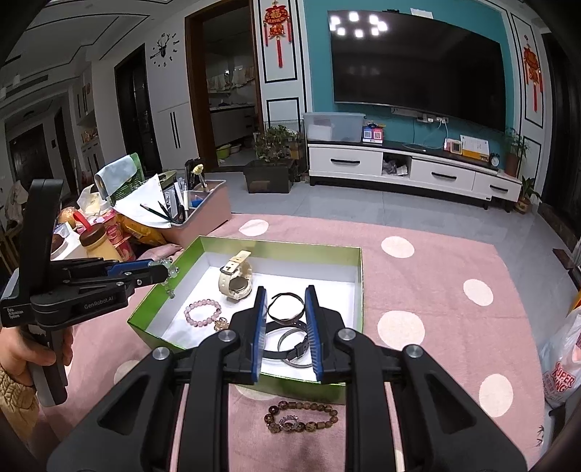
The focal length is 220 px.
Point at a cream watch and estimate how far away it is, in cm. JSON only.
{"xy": [240, 279], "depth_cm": 35.7}
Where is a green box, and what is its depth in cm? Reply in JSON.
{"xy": [336, 268], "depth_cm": 34.2}
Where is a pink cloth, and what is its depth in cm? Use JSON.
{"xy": [414, 285], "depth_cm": 33.0}
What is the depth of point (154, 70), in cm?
192.2
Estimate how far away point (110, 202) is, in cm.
49.8
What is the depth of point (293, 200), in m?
1.687
